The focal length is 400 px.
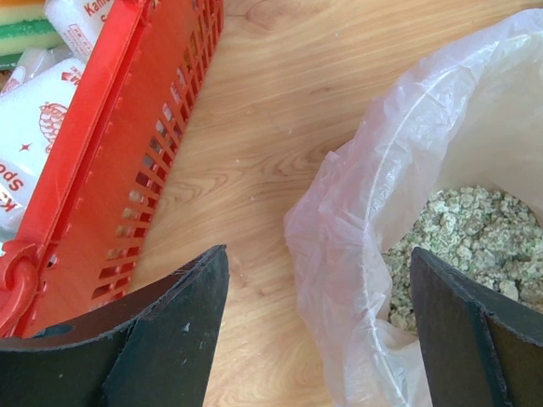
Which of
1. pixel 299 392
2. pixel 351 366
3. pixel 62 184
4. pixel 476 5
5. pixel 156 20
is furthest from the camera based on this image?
pixel 476 5

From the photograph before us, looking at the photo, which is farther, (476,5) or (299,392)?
(476,5)

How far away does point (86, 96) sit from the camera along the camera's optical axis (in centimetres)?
20.0

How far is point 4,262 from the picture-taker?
0.18 m

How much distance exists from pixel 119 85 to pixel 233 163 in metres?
0.22

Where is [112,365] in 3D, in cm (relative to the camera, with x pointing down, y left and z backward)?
(2.7, 2.6, -7.0)

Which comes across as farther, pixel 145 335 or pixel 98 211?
pixel 98 211

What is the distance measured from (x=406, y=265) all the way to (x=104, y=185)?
0.894 feet

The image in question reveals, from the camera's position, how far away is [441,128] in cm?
18.2

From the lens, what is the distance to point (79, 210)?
23.5 centimetres

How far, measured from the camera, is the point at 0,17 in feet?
1.11

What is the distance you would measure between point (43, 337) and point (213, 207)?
0.35 m

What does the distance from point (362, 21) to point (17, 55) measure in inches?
13.18

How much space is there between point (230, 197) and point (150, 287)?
1.058 feet

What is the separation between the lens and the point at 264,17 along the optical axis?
45.4 cm

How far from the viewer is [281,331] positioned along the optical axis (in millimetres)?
409

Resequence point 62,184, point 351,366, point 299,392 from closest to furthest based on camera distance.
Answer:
point 351,366 → point 62,184 → point 299,392

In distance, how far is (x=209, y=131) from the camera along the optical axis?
1.438ft

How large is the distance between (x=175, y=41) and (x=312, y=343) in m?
0.30

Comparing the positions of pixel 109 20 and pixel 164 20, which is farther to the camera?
pixel 164 20

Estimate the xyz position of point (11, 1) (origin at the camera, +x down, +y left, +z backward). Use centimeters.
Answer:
(-15.4, 19.7, -33.4)

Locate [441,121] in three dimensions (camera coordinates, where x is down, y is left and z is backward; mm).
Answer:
(-39, -80, -181)

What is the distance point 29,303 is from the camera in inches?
7.28
